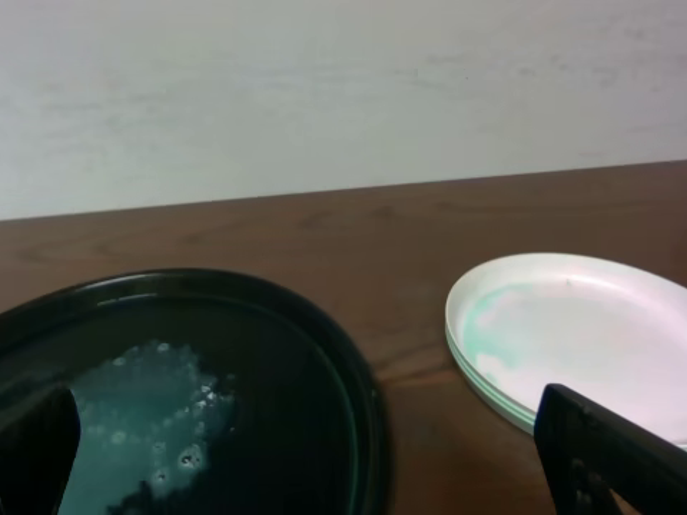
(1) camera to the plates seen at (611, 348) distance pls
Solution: Somewhere near 0.338 metres.
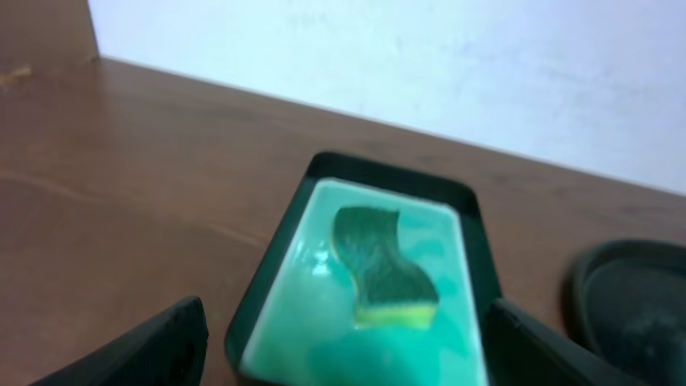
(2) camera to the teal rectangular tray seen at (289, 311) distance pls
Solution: Somewhere near 0.266 metres.
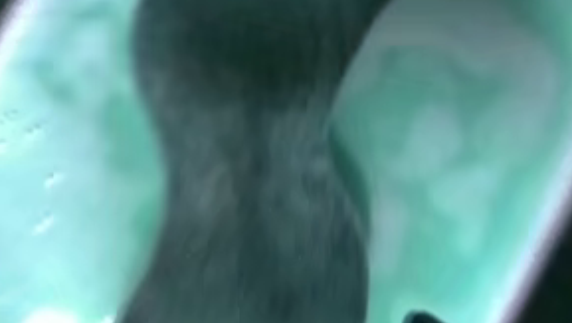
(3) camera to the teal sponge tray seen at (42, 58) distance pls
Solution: Somewhere near 0.182 metres.
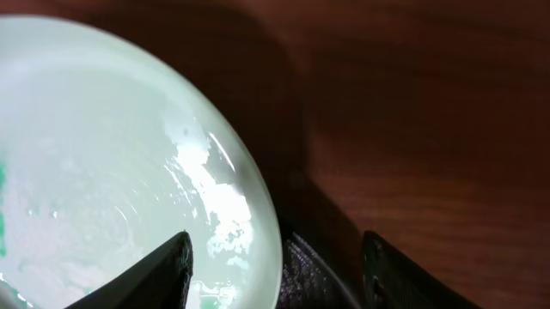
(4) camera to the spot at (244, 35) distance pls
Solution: Somewhere near 0.148 metres.
